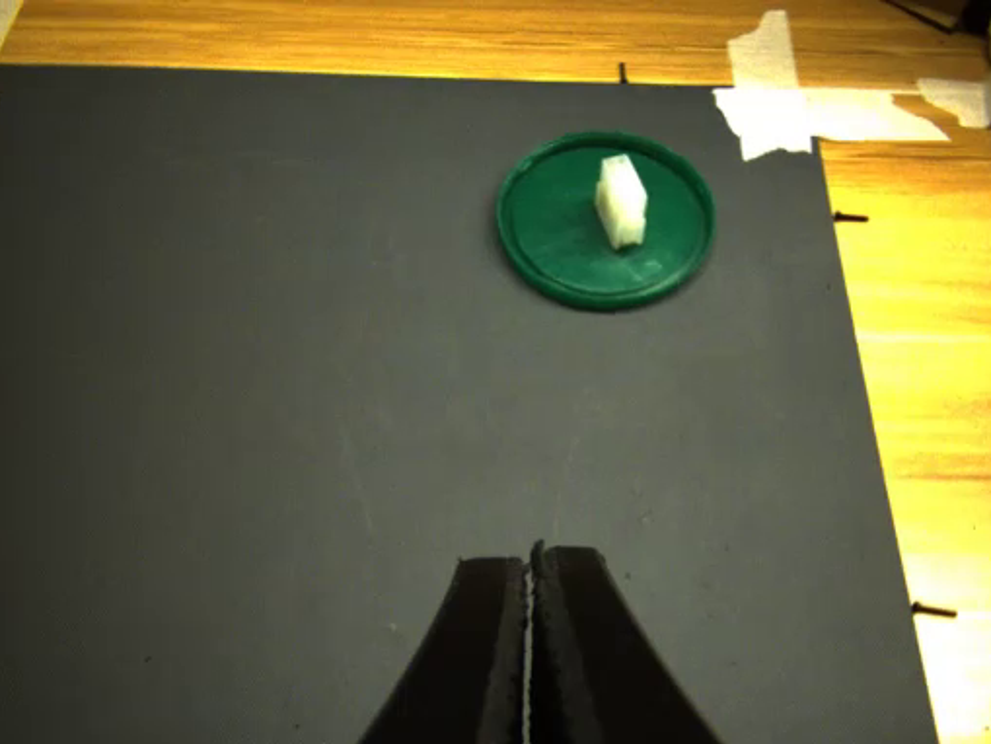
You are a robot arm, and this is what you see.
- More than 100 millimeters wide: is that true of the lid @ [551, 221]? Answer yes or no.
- no
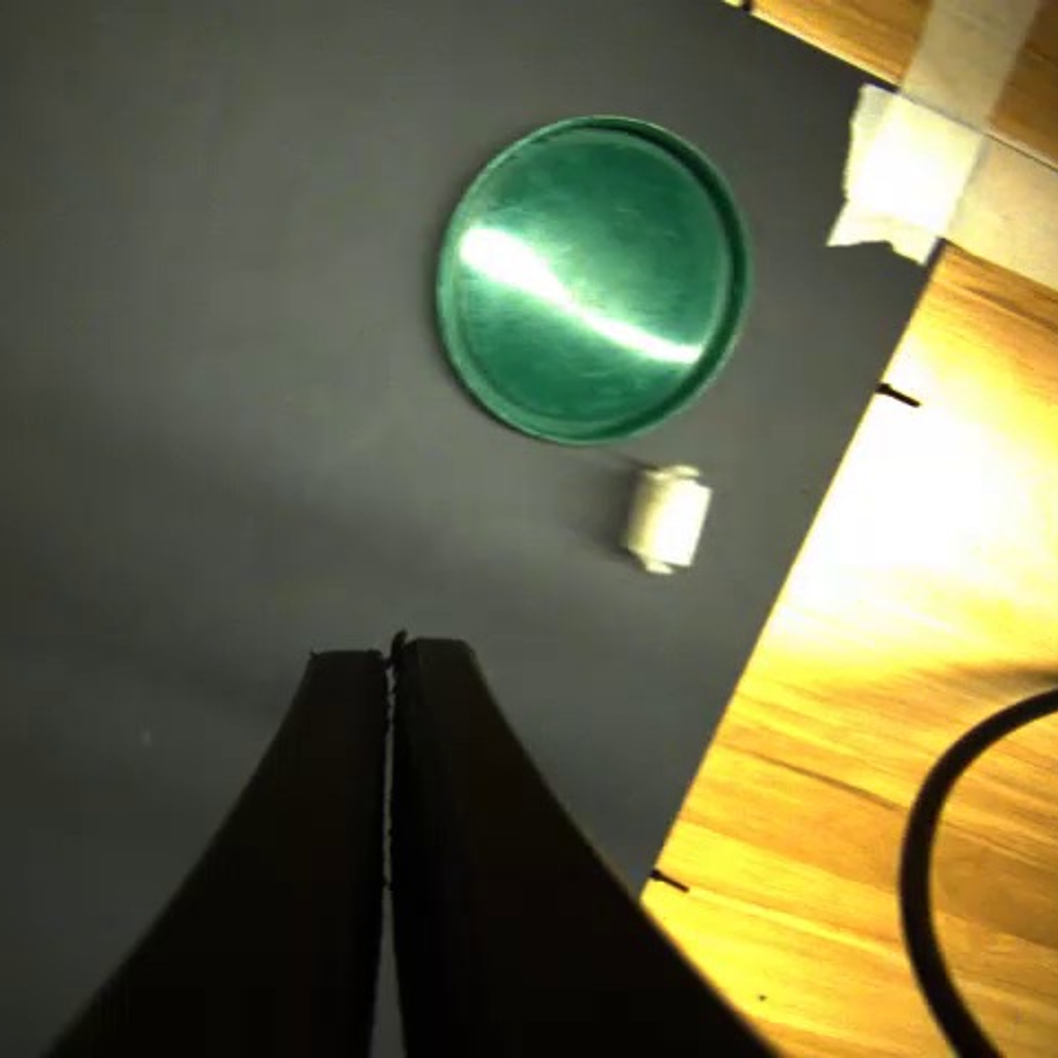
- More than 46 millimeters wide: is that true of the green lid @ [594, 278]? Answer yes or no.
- yes
